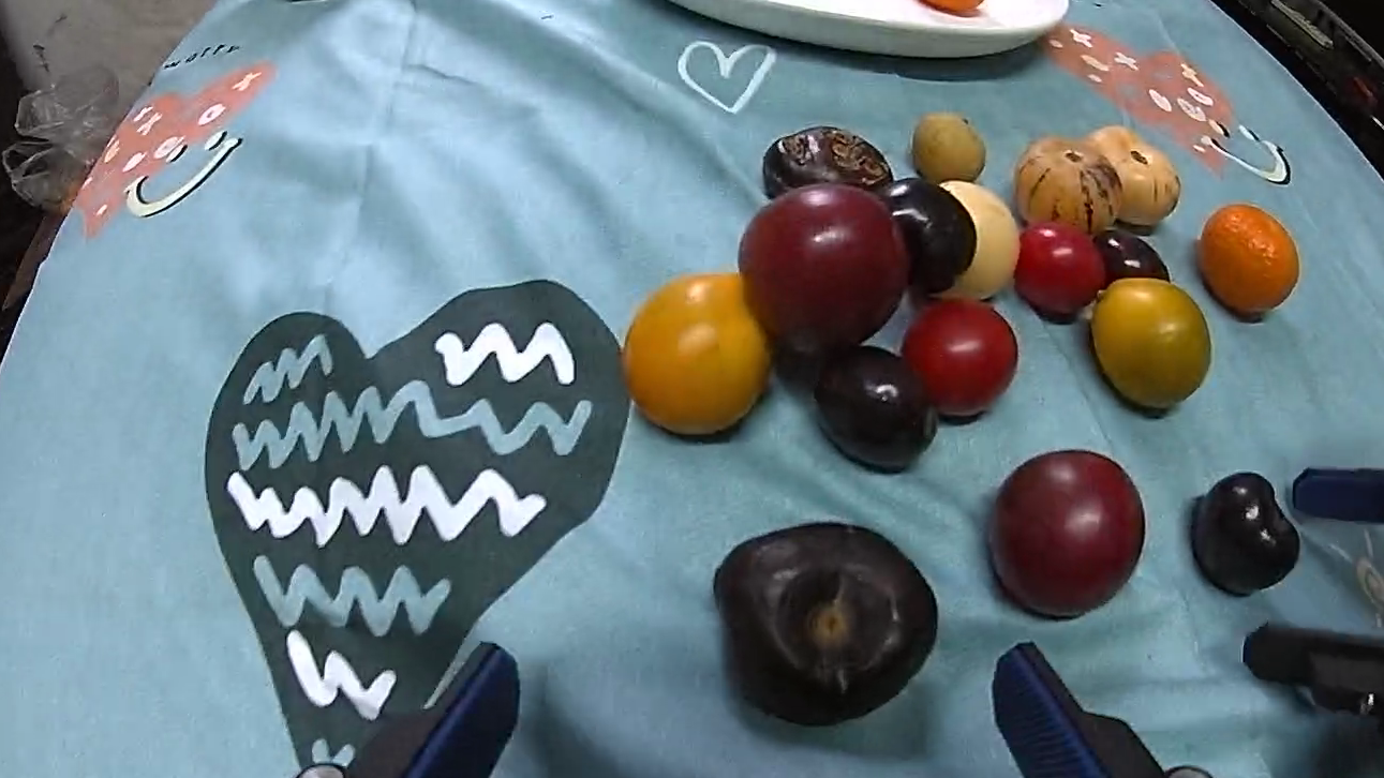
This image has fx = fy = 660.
If pixel rows were numbered from the bottom of the photo upward, which of the tan round fruit at (947,148) or the wrinkled dark fruit at (828,617) would sit on a higher-numbered row? the tan round fruit
To keep a napkin apart from the blue patterned cloth at (310,423), which side of the photo, left or right, should it be placed on? right
If one arm comes in from the left edge of the photo and another from the right, which arm is farther from the blue patterned cloth at (310,423), right or left? right
If y increases upward from the bottom of the image, is the y of the wrinkled dark fruit at (828,617) minus the y of the tan round fruit at (947,148) positive or negative? negative
